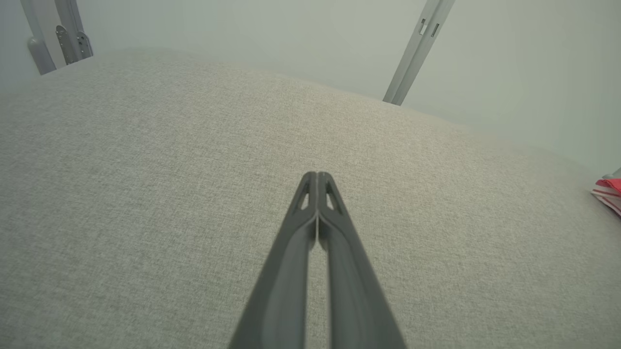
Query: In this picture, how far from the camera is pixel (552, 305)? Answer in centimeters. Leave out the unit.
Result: 19.7
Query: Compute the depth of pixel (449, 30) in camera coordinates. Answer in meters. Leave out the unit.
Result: 0.650
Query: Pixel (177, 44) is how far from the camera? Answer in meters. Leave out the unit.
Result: 0.707
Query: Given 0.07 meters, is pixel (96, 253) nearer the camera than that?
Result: No
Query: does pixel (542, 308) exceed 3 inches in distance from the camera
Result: Yes
